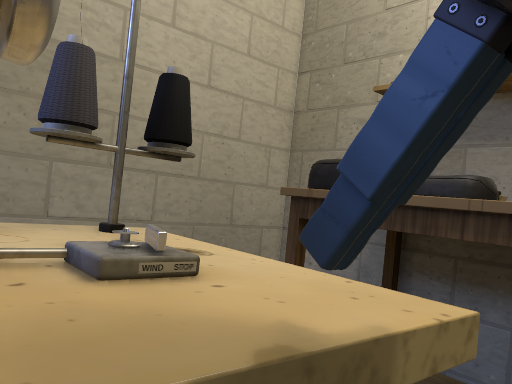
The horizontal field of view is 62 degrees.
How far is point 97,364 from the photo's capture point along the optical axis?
0.527 ft

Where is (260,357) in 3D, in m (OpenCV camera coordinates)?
(0.002, 0.072, 0.185)

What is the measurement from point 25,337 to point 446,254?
5.895 feet

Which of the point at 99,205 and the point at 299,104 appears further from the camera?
the point at 299,104

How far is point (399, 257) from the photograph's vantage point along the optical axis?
6.086 feet

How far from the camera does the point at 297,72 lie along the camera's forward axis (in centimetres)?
248.3

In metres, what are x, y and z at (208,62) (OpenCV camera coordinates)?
(-0.232, -0.633, 2.079)

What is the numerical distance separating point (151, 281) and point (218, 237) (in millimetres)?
1871

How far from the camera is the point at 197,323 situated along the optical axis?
22.4 centimetres

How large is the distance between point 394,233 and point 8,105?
160.0cm

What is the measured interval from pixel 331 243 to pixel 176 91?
50.0cm

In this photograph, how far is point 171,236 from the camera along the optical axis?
0.636 metres

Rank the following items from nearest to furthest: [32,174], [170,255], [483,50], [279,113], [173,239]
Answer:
[483,50] → [170,255] → [173,239] → [32,174] → [279,113]

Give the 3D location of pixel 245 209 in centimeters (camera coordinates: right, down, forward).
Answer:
(-5.6, 9.4, 228.0)

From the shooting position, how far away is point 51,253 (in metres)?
0.335

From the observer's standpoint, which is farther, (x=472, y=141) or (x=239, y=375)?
(x=472, y=141)

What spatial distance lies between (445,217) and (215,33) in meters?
1.499

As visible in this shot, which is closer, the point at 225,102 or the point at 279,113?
the point at 225,102

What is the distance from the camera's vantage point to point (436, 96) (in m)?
0.166

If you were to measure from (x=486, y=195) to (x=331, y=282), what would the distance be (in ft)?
2.984

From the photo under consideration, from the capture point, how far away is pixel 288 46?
242.2 cm

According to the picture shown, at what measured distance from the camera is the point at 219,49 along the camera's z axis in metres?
2.117

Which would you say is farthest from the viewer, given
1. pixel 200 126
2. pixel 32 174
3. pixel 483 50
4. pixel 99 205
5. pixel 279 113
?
pixel 279 113
